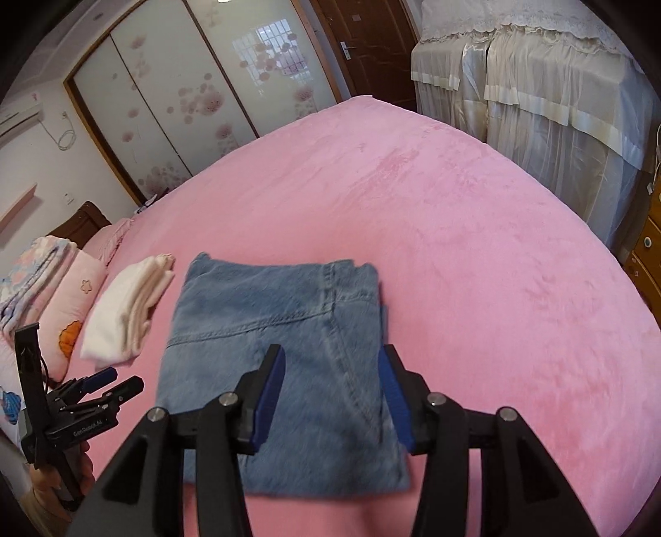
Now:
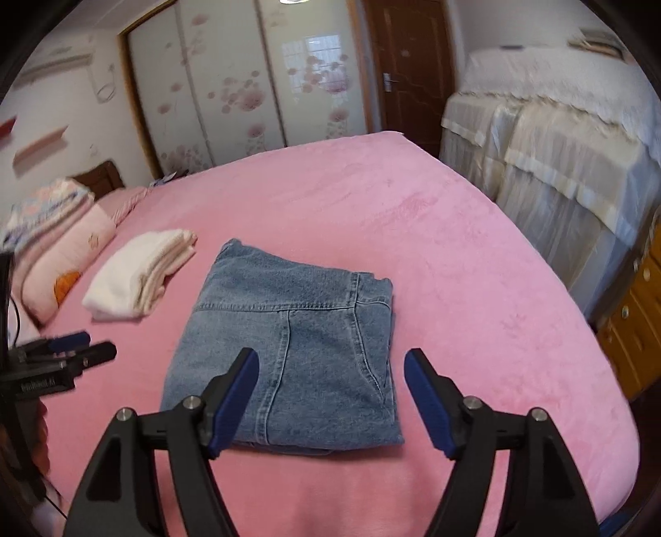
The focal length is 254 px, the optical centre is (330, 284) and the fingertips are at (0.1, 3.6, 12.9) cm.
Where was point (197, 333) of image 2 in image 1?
[169, 375]
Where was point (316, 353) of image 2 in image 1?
[294, 378]
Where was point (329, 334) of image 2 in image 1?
[304, 353]
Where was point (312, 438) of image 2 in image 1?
[295, 491]
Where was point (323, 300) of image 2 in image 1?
[294, 308]
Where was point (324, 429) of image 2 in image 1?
[308, 480]
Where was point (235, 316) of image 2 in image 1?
[203, 347]
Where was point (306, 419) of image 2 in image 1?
[286, 469]
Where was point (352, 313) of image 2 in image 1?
[329, 319]
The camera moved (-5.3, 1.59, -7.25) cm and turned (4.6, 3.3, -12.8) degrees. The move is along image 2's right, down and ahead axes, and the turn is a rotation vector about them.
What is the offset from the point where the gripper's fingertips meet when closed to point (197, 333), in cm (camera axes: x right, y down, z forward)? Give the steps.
Same point in image 1: (169, 375)
Lens distortion: too large to triangulate
Depth by eye: about 30.5 cm
Right of the camera: about -18.0 cm
Down from the camera: about 6.7 cm
From the fingertips = (right, down, depth) - fingertips = (-18.0, 6.7, 30.5) - (0.1, 3.6, 12.9) = (-18.1, 3.1, 17.6) cm
Would closing now pinch that exact spot? no
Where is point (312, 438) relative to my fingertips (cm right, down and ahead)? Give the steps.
Same point in image 1: (295, 491)
Lens distortion: too large to triangulate
Depth by eye: about 20.3 cm
Right of the camera: about -1.7 cm
Down from the camera: about 14.2 cm
From the fingertips = (right, down, depth) - fingertips = (-1.7, 14.2, 20.3) - (0.1, 3.6, 12.9) = (-1.8, 10.6, 7.4) cm
Would closing now pinch that exact spot? no
